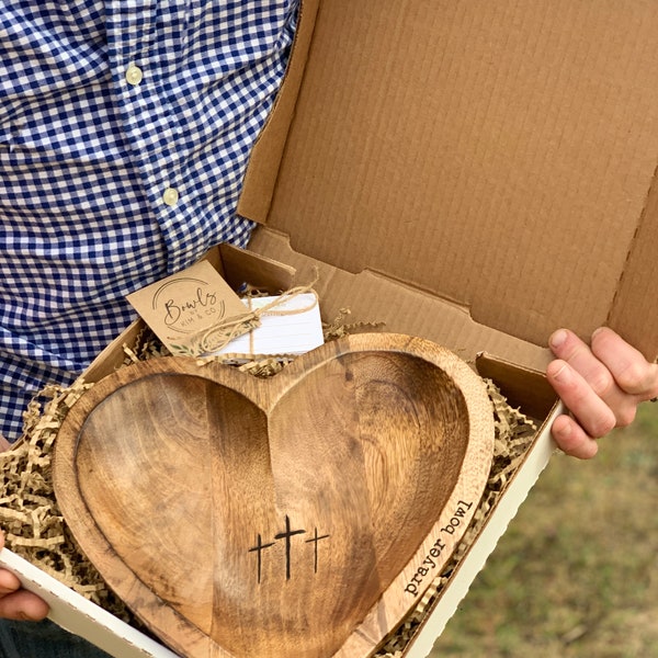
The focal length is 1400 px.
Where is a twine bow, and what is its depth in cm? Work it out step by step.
Position in the image: (244, 322)
Edges: (176, 352), (314, 290)
Size in the image = sqrt((314 - 176)**2 + (352 - 290)**2) = 151 px
Actual size ~ 9.1 cm
Depth = focal length * actual size / size in the image = 1400 * 9.1 / 151 = 84.4 cm
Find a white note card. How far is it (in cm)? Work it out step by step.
Position in the image: (281, 328)
Edges: (214, 352), (319, 314)
Size in the image = sqrt((319 - 214)**2 + (352 - 314)**2) = 112 px
Actual size ~ 6.8 cm
Depth = focal length * actual size / size in the image = 1400 * 6.8 / 112 = 85.0 cm
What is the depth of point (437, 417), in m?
0.769
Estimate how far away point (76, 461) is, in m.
0.756
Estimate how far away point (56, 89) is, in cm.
79.4
